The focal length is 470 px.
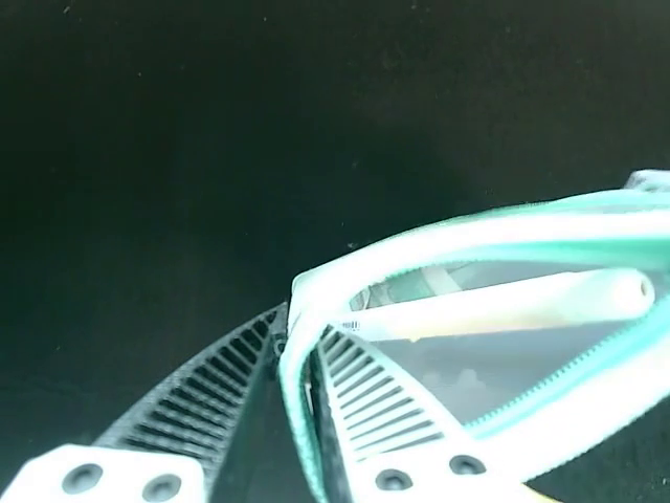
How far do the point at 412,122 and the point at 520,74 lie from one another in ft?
0.228

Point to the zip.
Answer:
(461, 239)

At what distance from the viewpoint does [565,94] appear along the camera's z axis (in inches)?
11.08

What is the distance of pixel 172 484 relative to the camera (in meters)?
0.075

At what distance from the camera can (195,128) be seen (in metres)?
0.279

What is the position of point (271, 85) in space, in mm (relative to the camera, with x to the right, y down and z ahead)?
(-37, -99, 279)

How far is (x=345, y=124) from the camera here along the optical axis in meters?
0.281

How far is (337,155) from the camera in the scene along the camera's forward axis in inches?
11.03

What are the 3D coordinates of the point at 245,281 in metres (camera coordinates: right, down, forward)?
(-0.052, 0.016, 0.272)

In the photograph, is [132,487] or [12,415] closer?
[132,487]

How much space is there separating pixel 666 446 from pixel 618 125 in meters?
0.186

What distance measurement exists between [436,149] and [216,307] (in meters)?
0.158

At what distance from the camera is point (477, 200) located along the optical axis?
27.5cm

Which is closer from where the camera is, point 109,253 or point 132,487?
point 132,487

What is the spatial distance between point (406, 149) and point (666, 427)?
8.42 inches

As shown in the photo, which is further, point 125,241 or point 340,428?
point 125,241

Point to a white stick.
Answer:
[503, 306]

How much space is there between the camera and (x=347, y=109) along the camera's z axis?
0.281 m

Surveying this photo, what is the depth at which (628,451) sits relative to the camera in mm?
266
